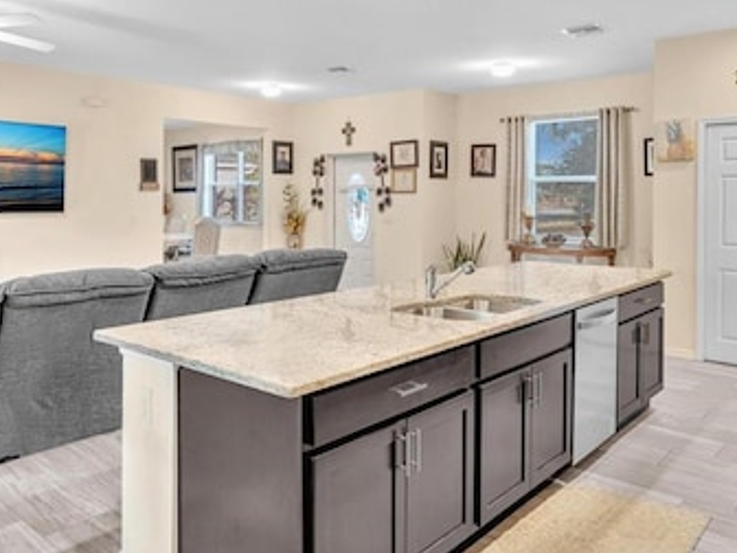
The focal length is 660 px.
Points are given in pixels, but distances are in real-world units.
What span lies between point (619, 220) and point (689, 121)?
5.06 feet

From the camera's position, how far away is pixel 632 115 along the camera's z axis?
669 centimetres

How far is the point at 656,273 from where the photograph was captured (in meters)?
4.24

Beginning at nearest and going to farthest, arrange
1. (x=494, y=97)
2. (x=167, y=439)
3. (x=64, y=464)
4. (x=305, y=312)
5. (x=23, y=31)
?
1. (x=167, y=439)
2. (x=305, y=312)
3. (x=64, y=464)
4. (x=23, y=31)
5. (x=494, y=97)

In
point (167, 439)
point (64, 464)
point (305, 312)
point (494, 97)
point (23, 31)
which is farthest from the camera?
point (494, 97)

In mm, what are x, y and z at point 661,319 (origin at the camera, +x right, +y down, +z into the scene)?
(1837, 254, 4323)

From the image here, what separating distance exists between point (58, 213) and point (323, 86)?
10.4ft

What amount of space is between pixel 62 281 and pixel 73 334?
29 cm

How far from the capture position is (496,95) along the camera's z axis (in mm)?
7654

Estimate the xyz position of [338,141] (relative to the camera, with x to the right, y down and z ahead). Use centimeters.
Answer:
(-39, -174, 833)

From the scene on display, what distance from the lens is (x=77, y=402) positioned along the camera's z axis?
3.50 meters

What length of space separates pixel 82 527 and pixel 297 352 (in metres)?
1.38

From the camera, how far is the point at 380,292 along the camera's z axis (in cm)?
332

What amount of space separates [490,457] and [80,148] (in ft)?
18.8

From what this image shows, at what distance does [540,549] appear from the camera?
2.67 metres

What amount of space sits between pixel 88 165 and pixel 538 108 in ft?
16.2

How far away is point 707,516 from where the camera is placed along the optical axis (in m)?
2.97

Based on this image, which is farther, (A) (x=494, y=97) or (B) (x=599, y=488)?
(A) (x=494, y=97)

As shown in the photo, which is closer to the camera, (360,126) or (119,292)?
(119,292)

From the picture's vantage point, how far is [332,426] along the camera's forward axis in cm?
191

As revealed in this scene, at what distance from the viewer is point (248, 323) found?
252cm

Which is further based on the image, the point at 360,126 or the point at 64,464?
the point at 360,126

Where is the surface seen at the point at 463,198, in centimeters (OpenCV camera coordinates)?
(114, -96, 804)
